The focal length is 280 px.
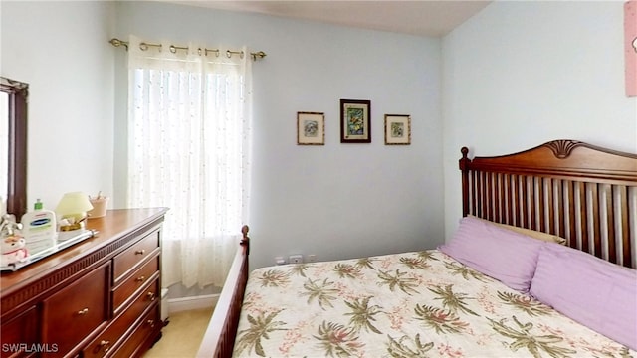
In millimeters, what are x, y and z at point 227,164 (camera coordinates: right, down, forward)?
(-786, -125, 2398)

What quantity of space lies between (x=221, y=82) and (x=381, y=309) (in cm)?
212

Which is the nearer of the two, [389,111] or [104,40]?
[104,40]

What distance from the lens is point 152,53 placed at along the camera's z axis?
2.24m

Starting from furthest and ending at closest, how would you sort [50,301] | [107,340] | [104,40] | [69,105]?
[104,40] > [69,105] > [107,340] > [50,301]

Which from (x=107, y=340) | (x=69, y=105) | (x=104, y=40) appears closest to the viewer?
(x=107, y=340)

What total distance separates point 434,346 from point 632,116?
1544mm

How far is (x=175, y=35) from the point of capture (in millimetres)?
2344

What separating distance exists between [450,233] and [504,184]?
85cm

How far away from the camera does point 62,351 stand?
1121 mm

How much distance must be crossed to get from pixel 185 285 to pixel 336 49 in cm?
253

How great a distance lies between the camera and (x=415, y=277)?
1.76 m

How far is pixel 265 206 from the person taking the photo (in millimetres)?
2539

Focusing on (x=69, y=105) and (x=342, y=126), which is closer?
(x=69, y=105)

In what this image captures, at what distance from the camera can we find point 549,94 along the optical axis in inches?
73.1

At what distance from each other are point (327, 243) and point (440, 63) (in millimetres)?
2193

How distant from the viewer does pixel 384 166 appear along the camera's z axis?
2789mm

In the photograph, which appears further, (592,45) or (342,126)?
(342,126)

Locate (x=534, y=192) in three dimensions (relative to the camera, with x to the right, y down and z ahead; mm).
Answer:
(1500, 93, 1926)

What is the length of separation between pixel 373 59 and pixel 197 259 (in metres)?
2.47

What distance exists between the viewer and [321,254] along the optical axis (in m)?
2.66

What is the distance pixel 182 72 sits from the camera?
2303mm

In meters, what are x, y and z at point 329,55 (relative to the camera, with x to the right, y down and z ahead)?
(0.11, -1.17, 2.63)
